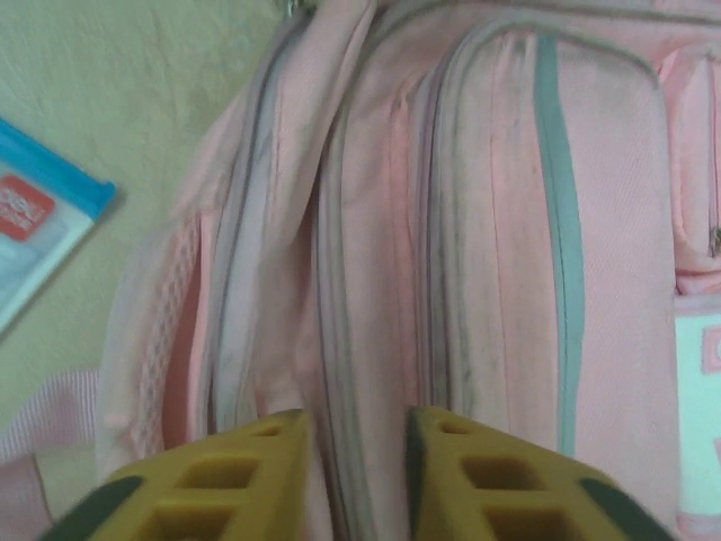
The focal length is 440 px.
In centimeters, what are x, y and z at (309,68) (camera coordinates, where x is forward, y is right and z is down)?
(12.4, -1.4, -5.6)

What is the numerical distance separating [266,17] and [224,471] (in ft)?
0.65

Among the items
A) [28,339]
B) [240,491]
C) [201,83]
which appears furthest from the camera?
[201,83]

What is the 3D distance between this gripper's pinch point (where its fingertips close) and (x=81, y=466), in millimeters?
120

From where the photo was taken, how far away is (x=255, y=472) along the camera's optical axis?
0.217 feet

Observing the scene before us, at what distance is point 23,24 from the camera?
16.1 centimetres

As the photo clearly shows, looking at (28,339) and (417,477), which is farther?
(28,339)

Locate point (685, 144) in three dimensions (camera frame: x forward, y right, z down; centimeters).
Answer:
(22.5, 16.8, -6.3)

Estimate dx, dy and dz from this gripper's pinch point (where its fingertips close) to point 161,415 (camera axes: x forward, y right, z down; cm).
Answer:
(1.9, -5.1, 0.4)

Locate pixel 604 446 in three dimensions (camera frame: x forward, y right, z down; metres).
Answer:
(0.176, 0.099, 0.072)

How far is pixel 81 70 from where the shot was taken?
167 mm

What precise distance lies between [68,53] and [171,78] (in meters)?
0.04

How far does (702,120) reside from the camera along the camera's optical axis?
0.23 meters

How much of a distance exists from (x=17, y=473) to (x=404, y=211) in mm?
156

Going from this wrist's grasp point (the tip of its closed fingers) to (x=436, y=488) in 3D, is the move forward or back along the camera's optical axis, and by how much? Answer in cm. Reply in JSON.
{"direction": "back", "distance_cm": 3.0}

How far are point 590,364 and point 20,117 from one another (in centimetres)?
23.3

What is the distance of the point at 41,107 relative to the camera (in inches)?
6.33

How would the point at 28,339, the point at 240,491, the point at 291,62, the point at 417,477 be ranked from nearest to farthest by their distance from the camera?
the point at 240,491 → the point at 417,477 → the point at 291,62 → the point at 28,339

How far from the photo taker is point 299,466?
0.08 meters

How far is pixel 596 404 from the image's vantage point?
17.6 centimetres

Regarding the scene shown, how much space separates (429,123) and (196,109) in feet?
0.33

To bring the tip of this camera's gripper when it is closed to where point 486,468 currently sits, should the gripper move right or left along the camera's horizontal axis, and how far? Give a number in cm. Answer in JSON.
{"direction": "right", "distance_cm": 2.0}

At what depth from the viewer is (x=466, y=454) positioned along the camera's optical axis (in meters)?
0.07

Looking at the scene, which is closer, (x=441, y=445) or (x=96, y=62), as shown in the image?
(x=441, y=445)

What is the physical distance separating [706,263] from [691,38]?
11.6cm

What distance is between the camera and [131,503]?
0.189 feet

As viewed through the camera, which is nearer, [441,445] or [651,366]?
[441,445]
